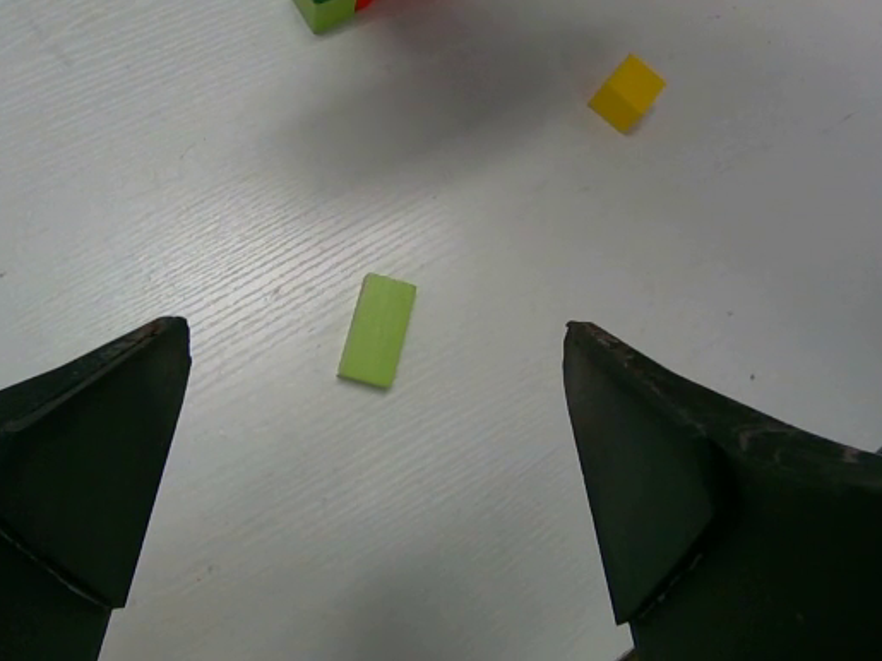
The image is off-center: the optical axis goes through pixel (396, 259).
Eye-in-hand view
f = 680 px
Operator: Express the lime green bar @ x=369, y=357's location in a fingertip-centered frame whose axes match the camera (x right, y down, z forward). Units: cm.
Robot: [-0.7, 2.8, 16.0]
